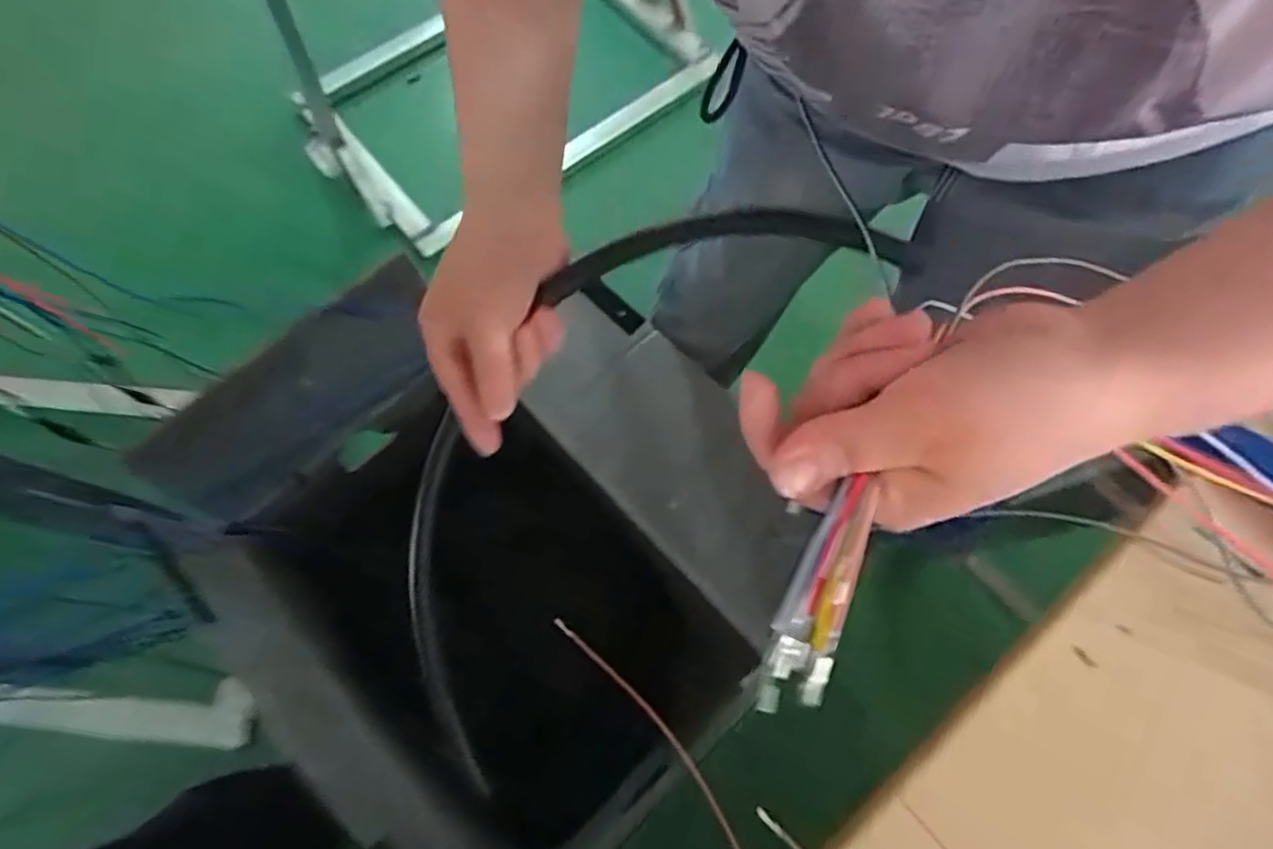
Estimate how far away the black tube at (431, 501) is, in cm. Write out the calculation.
Edges: (627, 234), (486, 797)
Physical size ≈ 32.4 cm
Apparent size = √((627 − 486)² + (797 − 234)²) = 580 px
Focal length ≈ 660 px
Distance from the camera = focal length × physical size / apparent size = 660 × 32.4 / 580 = 36.9 cm
